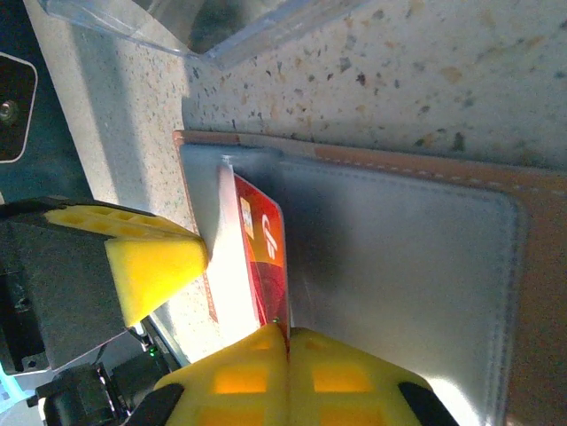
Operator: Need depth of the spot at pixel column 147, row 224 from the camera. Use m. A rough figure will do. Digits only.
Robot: 0.15
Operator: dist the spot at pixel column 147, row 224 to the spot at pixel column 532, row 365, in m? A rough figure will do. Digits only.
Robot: 0.14
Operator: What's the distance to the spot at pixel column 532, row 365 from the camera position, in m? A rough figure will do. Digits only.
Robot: 0.06
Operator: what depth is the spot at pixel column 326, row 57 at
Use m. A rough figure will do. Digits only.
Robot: 0.08
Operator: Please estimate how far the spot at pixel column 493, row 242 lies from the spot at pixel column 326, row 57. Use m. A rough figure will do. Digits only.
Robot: 0.05
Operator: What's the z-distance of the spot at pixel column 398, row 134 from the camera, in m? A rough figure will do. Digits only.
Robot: 0.07
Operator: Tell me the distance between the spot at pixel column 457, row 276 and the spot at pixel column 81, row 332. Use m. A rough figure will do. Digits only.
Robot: 0.13
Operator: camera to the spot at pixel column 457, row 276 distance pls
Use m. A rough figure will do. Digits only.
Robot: 0.07
